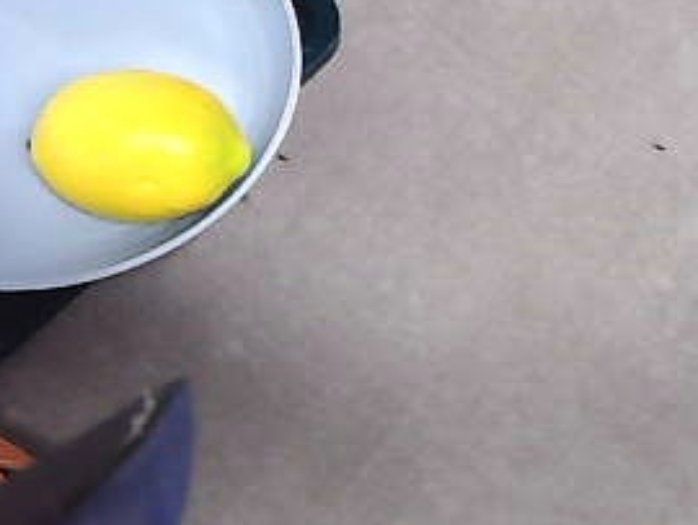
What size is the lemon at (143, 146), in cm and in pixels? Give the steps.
Real span ≈ 8.0 cm
Endpoints: (32, 146), (249, 146)
Span in the image = 249 − 32 = 217 px
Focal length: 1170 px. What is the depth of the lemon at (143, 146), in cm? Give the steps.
Distance from the camera = focal length × real span / span in the image = 1170 × 8.0 / 217 = 43.1 cm
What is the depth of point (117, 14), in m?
0.52
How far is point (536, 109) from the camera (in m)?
0.53
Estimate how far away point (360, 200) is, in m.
0.50
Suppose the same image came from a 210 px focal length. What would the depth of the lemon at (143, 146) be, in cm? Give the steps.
Distance from the camera = focal length × real span / span in the image = 210 × 8.0 / 217 = 7.7 cm
